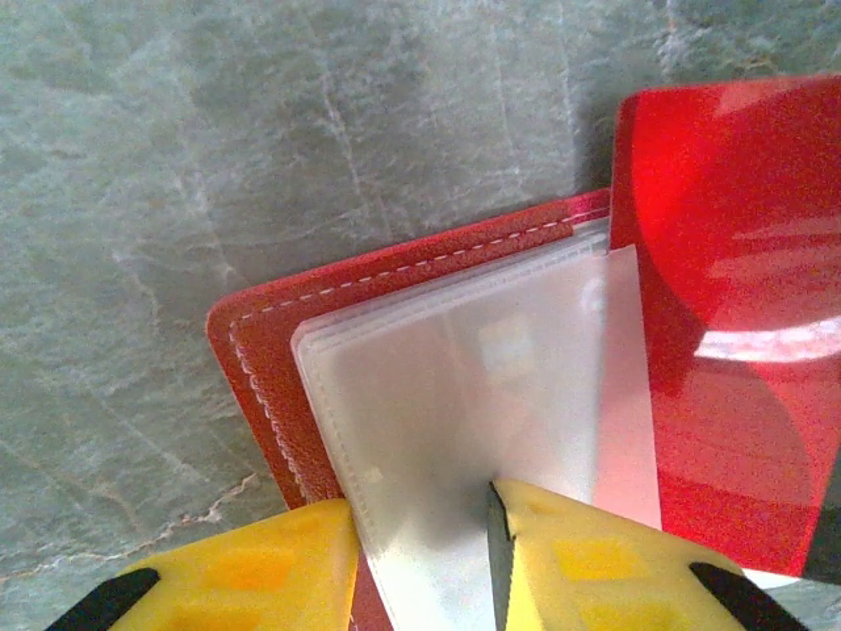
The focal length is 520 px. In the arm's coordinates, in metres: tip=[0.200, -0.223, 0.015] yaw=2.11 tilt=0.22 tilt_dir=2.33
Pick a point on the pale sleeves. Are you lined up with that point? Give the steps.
Pale sleeves: pixel (460, 381)
Going straight down, the gripper lands at: (420, 508)
Gap right in the picture ~ 0.006 m
Gap up in the picture ~ 0.026 m
Picture right, in the arm's axes = (cos(yaw), sin(yaw)) = (cos(2.11), sin(2.11)) = (-0.513, 0.858)
Picture up, in the arm's axes = (-sin(yaw), cos(yaw)) = (-0.858, -0.513)
Move = gap right * picture right + gap up * picture up = 0.006 * (-0.513, 0.858) + 0.026 * (-0.858, -0.513) = (-0.025, -0.008) m
Target = tip + move = (0.200, -0.223) + (-0.025, -0.008) = (0.175, -0.231) m
Distance to move = sqrt((-0.025)**2 + (-0.008)**2) = 0.026 m
Lined up (within 0.02 m)? 0.026 >= 0.02, so no
